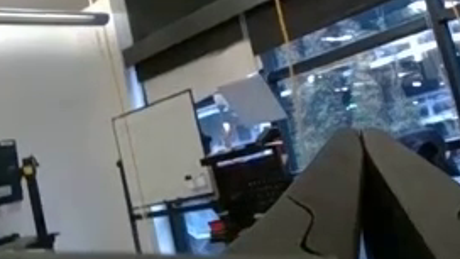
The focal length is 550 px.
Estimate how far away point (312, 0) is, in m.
3.976
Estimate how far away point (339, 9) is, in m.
3.860
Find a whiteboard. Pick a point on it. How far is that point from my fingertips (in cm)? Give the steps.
Where the fingertips would meet: pixel (345, 152), depth ~ 11.0 cm
Whiteboard: pixel (159, 141), depth ~ 441.1 cm
Ahead = object depth - fingertip depth = 441.1 - 11.0 = 430.1 cm
Right of the fingertips ~ -109.4 cm
Down from the fingertips ~ 66.6 cm
Distance = sqrt(ahead**2 + right**2 + down**2) = sqrt(430.1**2 + (-109.4)**2 + 66.6**2) = 448.8 cm
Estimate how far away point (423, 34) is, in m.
3.548
